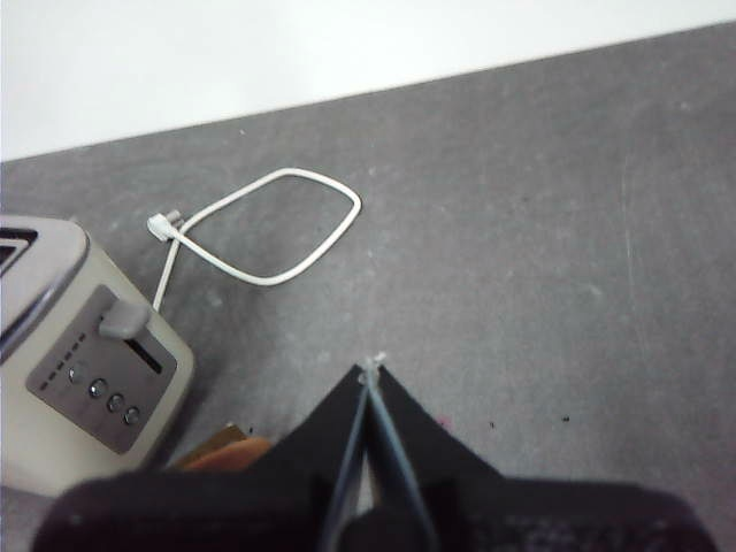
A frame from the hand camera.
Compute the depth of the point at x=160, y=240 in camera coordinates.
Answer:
634 millimetres
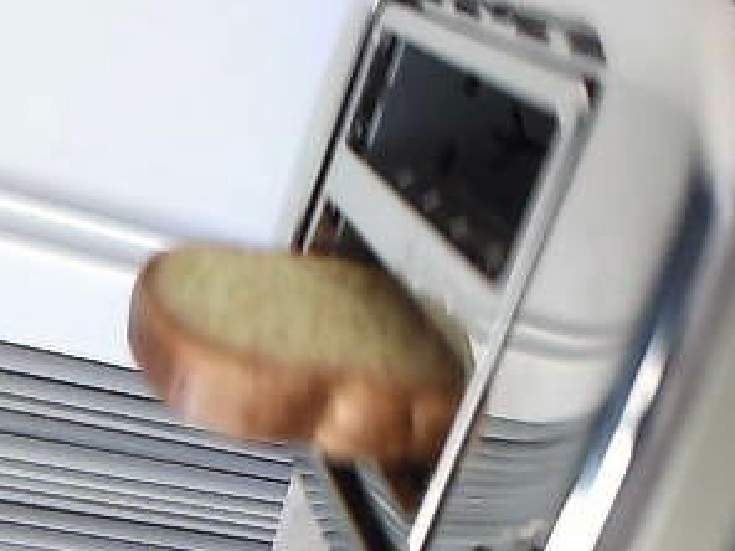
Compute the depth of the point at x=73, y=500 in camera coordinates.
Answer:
994 millimetres
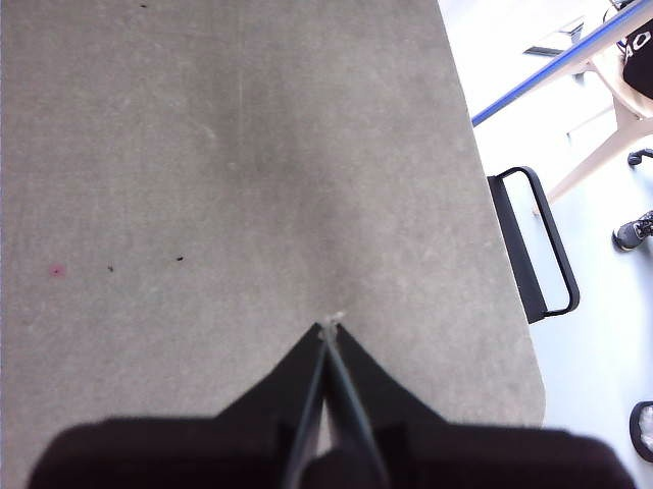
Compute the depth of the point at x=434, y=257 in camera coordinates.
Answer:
506 millimetres
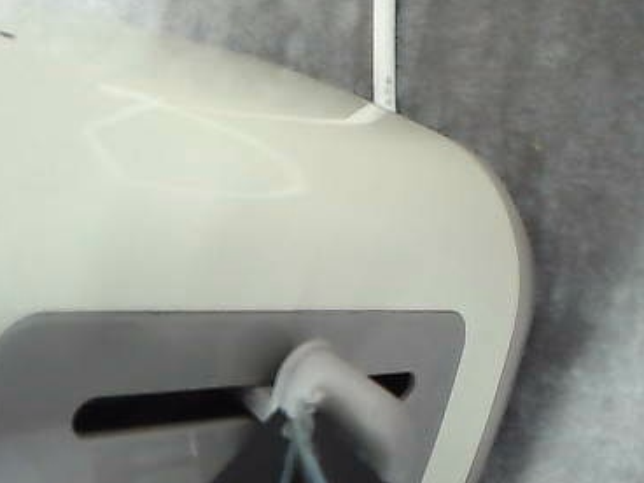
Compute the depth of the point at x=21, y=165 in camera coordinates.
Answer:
117 millimetres
